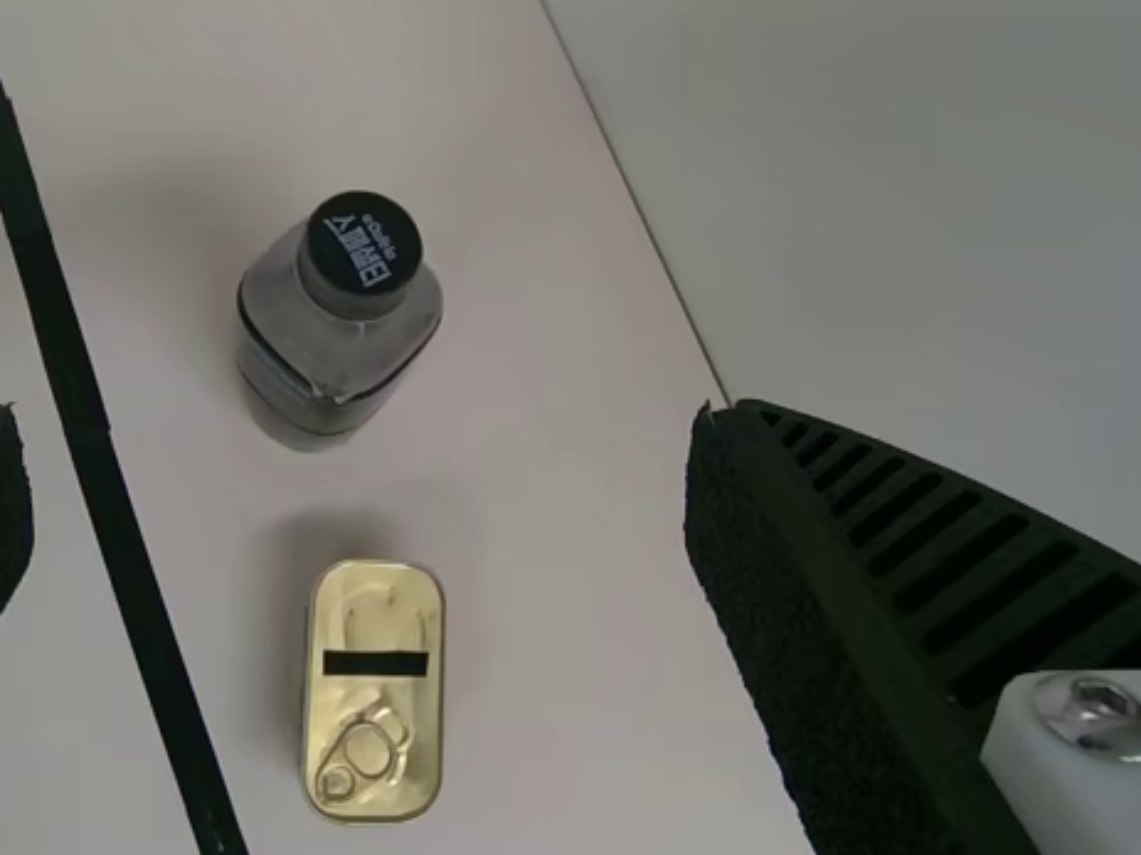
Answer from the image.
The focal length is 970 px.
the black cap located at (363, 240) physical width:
3.7 centimetres.
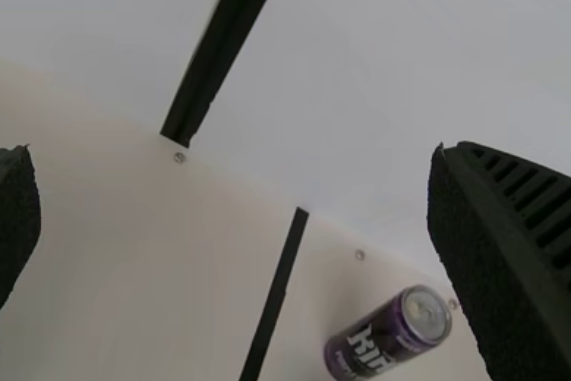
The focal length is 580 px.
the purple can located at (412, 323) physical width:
5.1 centimetres.
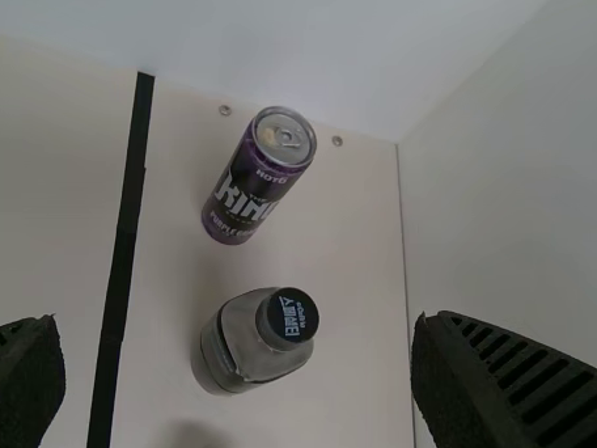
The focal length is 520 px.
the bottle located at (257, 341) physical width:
6.4 centimetres.
